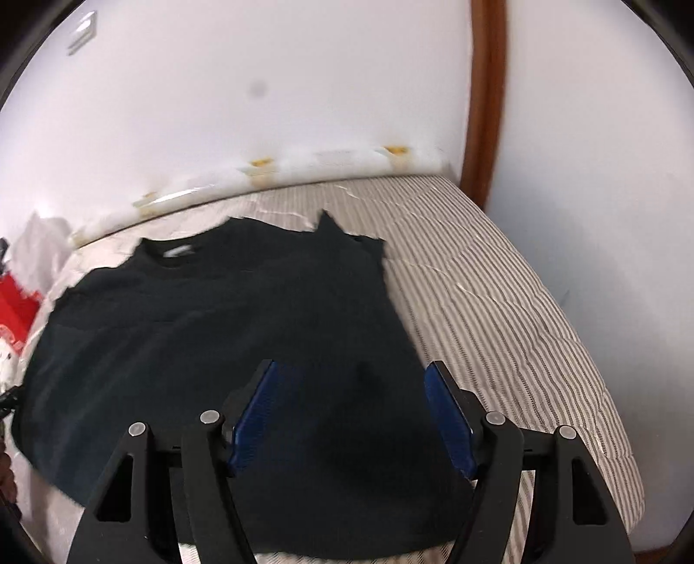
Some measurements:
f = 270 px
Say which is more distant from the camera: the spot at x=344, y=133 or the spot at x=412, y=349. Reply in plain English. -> The spot at x=344, y=133 is the more distant one.
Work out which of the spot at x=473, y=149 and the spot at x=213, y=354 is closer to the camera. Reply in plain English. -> The nearer one is the spot at x=213, y=354.
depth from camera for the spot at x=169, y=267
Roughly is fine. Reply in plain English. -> 0.28 m, roughly.
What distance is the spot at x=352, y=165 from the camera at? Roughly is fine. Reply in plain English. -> It's 0.42 m away.
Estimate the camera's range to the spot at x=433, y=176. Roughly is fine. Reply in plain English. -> Looks like 0.45 m.
